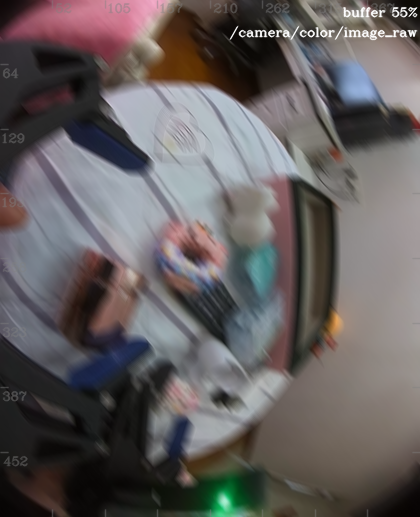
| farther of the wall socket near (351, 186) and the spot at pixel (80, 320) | the wall socket near (351, 186) |
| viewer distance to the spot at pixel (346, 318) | 1141 mm |
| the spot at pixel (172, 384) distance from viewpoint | 142 mm |
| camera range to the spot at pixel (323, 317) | 406 mm |
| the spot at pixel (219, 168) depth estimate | 201 mm |
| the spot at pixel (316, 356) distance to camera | 1292 mm |
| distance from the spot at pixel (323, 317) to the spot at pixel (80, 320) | 490 mm |
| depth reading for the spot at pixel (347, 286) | 1153 mm |
